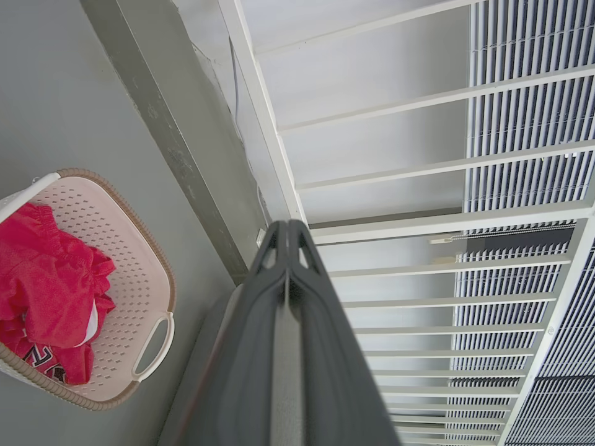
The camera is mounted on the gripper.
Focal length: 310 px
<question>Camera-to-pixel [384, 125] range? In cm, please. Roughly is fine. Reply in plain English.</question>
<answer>The estimated depth of pixel [384, 125] from the camera is 99 centimetres.</answer>
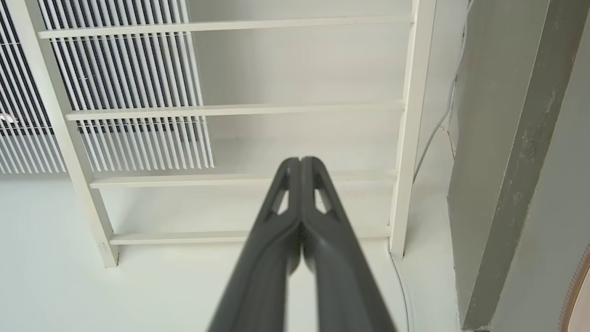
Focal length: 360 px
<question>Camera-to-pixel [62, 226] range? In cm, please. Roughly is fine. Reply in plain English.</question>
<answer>The estimated depth of pixel [62, 226] from the camera is 109 centimetres.</answer>
